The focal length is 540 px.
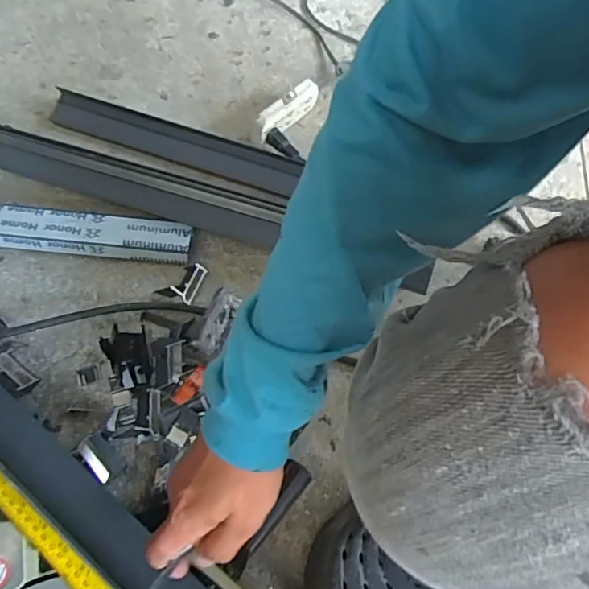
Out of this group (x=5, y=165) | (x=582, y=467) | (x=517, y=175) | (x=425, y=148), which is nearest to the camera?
(x=582, y=467)

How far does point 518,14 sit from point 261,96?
672mm

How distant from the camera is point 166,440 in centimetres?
56.8

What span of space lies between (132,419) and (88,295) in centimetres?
17.4

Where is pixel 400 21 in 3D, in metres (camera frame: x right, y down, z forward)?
(0.048, -0.123, 0.242)

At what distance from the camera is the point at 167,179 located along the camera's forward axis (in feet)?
2.240

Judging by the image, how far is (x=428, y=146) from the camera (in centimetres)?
26.3

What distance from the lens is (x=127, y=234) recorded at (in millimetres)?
665

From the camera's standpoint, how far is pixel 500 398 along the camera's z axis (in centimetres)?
13.3

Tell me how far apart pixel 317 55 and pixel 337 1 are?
15.3 cm

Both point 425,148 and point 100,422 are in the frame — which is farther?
point 100,422

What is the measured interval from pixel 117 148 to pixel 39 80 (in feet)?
0.648

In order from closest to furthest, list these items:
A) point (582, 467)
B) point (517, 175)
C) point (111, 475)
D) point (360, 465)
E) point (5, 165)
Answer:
point (582, 467), point (360, 465), point (517, 175), point (111, 475), point (5, 165)

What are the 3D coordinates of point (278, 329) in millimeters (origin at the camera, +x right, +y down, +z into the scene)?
(-9, 21, 321)

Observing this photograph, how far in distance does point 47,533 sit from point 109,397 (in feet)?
0.631

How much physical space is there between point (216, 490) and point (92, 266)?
41.8cm

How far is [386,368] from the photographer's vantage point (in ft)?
0.561

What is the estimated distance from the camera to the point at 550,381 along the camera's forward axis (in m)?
0.127

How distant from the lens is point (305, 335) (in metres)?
0.319

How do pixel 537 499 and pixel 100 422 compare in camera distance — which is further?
pixel 100 422

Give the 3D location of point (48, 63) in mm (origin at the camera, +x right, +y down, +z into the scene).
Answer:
(-389, -366, 851)

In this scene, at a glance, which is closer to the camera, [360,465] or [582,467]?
[582,467]

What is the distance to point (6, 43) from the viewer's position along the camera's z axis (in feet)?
2.886
